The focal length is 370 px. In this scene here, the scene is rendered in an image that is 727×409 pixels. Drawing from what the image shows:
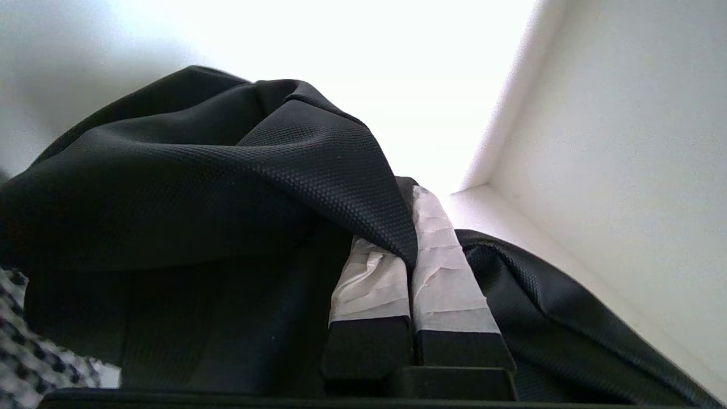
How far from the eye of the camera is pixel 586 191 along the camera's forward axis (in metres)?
0.57

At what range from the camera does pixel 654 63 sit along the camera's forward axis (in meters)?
0.45

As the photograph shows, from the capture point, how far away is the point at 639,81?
0.47 meters

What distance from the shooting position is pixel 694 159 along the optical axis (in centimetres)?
43.7

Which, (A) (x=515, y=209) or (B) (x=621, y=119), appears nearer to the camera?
(B) (x=621, y=119)

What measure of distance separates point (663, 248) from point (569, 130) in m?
0.21

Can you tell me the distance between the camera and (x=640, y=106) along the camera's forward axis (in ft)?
1.55

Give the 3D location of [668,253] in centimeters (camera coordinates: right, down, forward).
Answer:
(40.4, 5.8, 48.7)

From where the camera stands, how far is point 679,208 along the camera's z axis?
0.46 m

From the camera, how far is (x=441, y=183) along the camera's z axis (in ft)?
2.09

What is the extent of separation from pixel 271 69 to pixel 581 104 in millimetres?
451

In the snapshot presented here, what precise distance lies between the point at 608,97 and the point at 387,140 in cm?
31.2

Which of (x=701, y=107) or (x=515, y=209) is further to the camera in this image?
(x=515, y=209)

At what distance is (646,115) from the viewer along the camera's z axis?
1.545ft

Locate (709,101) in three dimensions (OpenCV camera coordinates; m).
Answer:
(0.387, -0.122, 0.411)

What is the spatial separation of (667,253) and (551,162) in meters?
0.21

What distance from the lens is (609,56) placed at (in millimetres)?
492

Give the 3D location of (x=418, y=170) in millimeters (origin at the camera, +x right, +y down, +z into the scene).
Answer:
(85, -62, 582)

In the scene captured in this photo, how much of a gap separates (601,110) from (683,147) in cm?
11.2

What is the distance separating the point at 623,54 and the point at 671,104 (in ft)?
0.29
